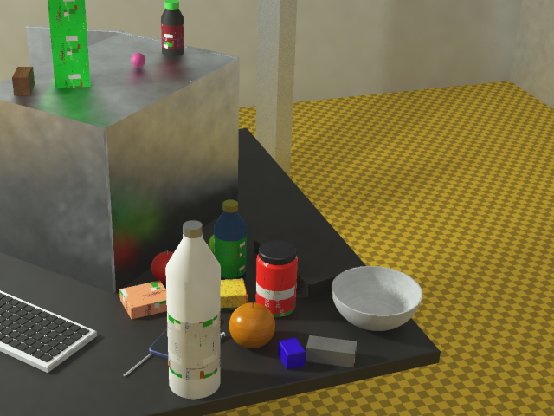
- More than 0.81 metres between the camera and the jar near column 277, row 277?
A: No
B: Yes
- B
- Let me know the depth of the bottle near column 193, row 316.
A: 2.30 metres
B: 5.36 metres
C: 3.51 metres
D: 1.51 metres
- D
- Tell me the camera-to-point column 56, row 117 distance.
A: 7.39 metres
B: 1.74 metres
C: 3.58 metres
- B
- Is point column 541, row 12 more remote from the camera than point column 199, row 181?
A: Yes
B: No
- A
